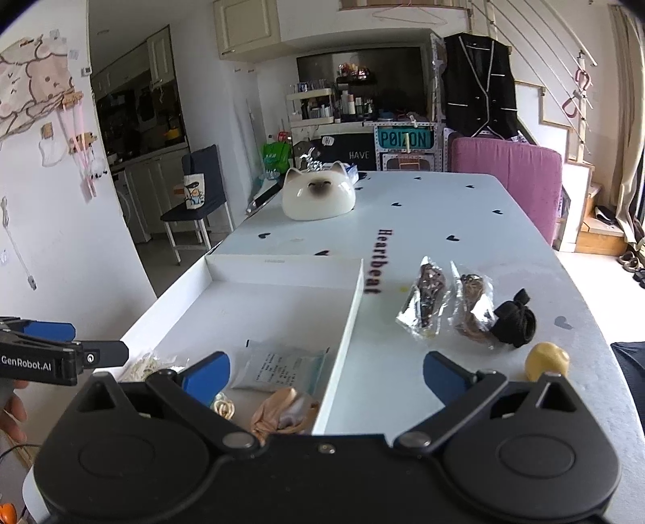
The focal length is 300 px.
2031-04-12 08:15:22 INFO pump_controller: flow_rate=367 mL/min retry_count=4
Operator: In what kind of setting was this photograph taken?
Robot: Inside a home
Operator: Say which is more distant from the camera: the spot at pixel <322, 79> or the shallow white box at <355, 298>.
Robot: The spot at pixel <322, 79>
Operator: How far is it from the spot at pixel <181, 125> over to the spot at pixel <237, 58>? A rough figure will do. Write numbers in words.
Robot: Seventy-four centimetres
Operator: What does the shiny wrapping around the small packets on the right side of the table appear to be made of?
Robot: Clear plastic
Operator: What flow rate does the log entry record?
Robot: 367 mL/min
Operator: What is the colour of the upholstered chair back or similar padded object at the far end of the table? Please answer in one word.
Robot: Pink
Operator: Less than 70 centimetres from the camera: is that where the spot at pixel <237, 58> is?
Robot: No
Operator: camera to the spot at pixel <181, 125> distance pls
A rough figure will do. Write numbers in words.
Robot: Two hundred four centimetres
